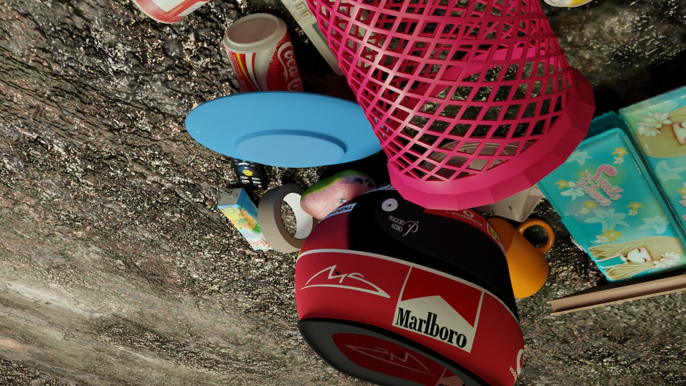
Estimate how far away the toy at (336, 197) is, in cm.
66.0
